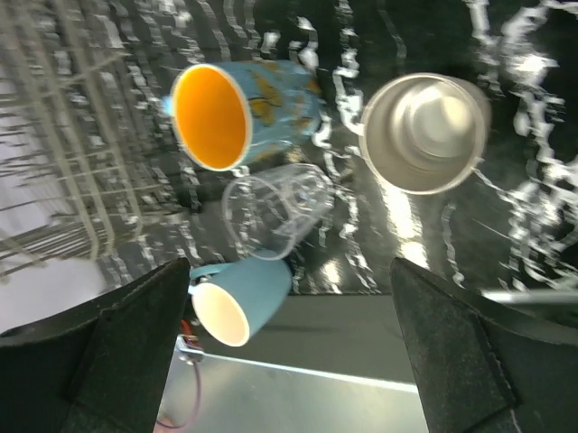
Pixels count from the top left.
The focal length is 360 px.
Which side of the metal cup, right or left as the camera sees it, would you poke so that it slides farther from the teal mug?
(1) right
(2) left
(2) left

After mirroring the image left-to-right, would the metal cup sit to the left or right of the teal mug?
(1) left
(2) right
(1) left

